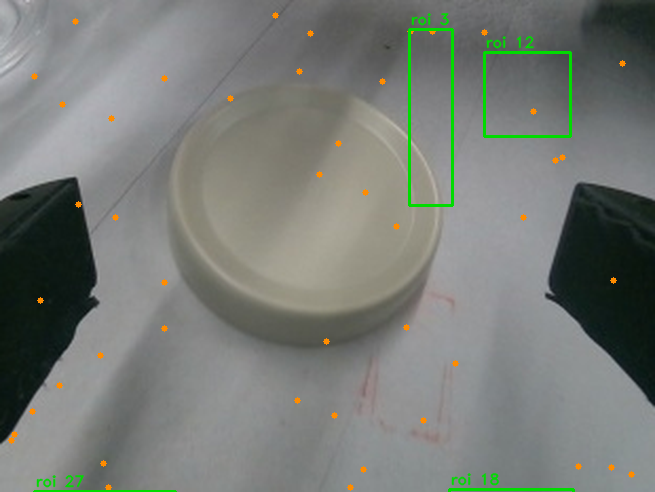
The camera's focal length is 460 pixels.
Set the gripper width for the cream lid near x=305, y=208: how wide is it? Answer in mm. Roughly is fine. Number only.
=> 79
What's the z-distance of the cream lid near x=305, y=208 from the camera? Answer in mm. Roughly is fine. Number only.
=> 132
